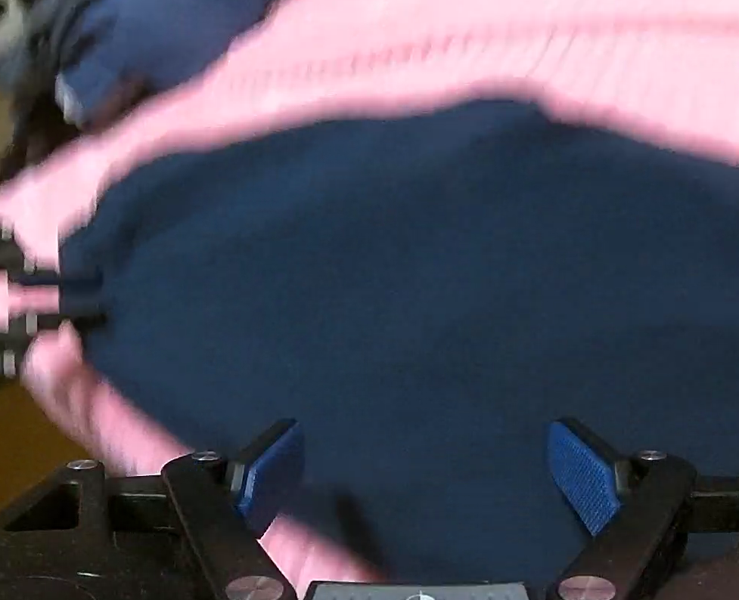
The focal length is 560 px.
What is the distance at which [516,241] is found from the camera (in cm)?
22.3

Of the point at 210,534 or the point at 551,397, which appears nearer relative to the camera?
the point at 210,534

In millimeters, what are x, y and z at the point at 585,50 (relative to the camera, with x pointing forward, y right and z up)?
(336, 144, 171)

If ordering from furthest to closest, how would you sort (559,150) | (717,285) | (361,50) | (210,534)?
(361,50), (559,150), (717,285), (210,534)

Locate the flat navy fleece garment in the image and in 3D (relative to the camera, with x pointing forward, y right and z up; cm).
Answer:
(498, 261), at (22.3, 5.2, 1.5)

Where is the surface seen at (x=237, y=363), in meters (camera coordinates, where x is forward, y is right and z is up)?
(0.252, -0.061, -0.029)

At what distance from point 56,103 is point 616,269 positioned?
0.72m

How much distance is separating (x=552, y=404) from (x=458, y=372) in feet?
0.12

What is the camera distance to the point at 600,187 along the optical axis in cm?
22.0

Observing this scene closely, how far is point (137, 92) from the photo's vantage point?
64.6cm

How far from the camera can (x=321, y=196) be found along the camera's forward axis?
284 millimetres

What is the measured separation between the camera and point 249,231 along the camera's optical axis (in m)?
0.29

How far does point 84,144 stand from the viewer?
67.2 cm

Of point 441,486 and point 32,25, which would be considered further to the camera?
point 32,25

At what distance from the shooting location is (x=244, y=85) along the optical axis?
0.54 meters

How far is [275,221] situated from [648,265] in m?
0.18

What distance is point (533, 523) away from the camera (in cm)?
15.4
